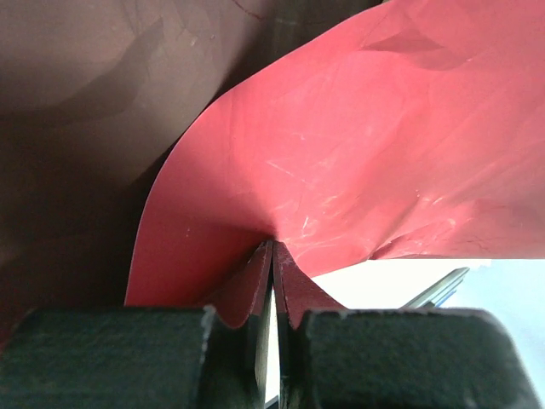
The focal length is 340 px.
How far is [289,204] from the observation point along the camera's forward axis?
16.6cm

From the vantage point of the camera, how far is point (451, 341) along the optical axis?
3.0 cm

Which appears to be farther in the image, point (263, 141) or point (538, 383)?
point (538, 383)

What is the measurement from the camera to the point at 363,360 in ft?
0.097

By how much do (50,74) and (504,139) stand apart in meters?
0.265

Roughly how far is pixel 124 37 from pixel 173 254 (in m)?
0.080

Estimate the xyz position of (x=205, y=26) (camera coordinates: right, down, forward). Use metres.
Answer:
(-0.024, -0.065, 0.121)

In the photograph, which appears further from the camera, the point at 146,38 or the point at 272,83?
the point at 272,83

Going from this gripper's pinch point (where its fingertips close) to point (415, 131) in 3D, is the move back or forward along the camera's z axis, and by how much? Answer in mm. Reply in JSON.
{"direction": "forward", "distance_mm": 52}

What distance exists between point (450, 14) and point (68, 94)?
181mm

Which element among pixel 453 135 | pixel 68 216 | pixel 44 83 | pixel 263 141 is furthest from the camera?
pixel 453 135

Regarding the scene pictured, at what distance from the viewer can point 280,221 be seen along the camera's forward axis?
0.546 feet

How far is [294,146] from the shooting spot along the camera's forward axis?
15.6 centimetres

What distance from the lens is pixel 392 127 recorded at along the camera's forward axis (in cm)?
18.9

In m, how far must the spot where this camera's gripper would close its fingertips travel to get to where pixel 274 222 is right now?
0.018

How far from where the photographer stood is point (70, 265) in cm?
12.8

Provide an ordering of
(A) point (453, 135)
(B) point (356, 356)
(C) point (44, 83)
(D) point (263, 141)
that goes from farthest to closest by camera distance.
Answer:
(A) point (453, 135) > (D) point (263, 141) > (C) point (44, 83) > (B) point (356, 356)

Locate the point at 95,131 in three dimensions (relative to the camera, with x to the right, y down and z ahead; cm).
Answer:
(-6.0, -2.5, 11.3)

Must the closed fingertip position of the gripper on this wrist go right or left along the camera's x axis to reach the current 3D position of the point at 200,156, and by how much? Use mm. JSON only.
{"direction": "left", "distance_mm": 27}

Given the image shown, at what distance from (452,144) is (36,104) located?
0.225 metres

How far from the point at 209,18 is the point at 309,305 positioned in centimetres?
10.5

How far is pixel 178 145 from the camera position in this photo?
0.130 metres

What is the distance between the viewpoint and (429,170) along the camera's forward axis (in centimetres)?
22.2

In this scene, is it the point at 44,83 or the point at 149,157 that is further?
the point at 149,157

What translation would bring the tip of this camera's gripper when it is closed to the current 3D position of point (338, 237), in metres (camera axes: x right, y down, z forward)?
(0.041, 0.001, 0.051)

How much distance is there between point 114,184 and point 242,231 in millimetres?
57

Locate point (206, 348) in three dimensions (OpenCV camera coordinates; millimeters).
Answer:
(-7, 14, 34)
